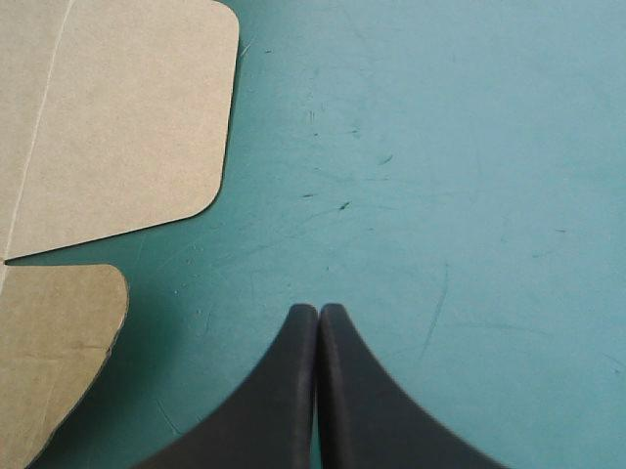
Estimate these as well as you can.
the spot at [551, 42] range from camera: 26.0 centimeters
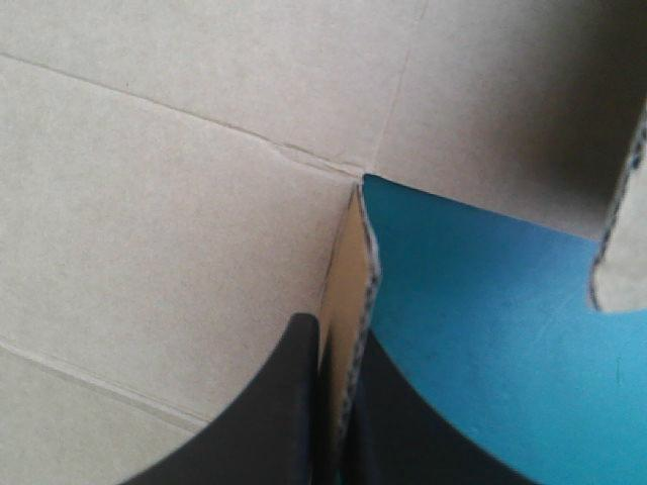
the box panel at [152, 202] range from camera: 16.5 centimeters
